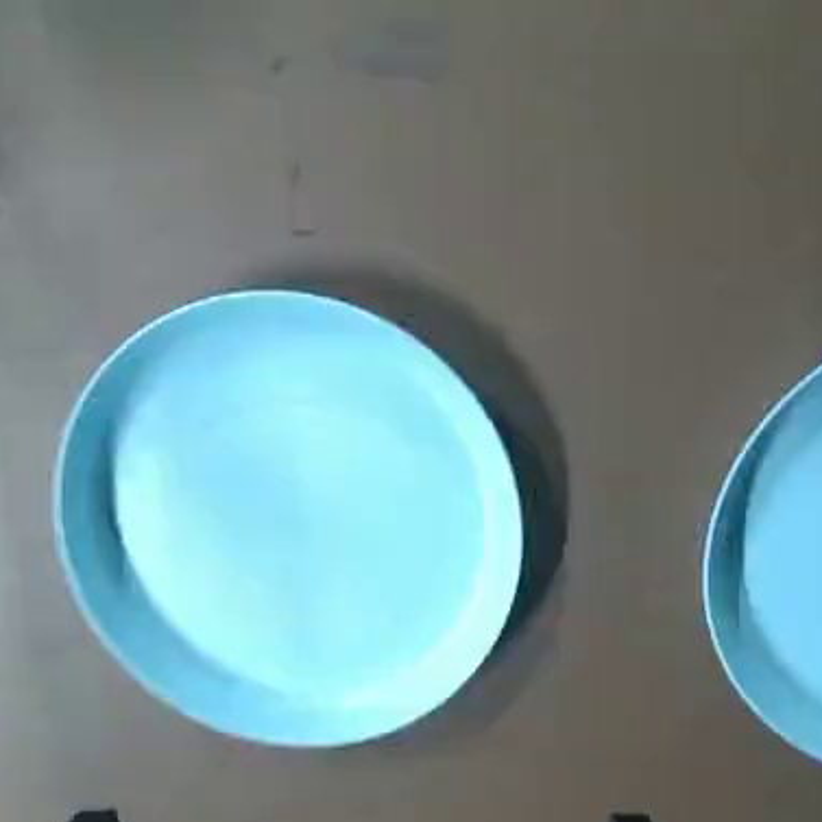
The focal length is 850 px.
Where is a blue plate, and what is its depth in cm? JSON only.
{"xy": [291, 506], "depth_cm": 33.9}
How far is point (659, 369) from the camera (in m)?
0.304
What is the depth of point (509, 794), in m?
0.369
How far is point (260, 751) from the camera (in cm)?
38.0
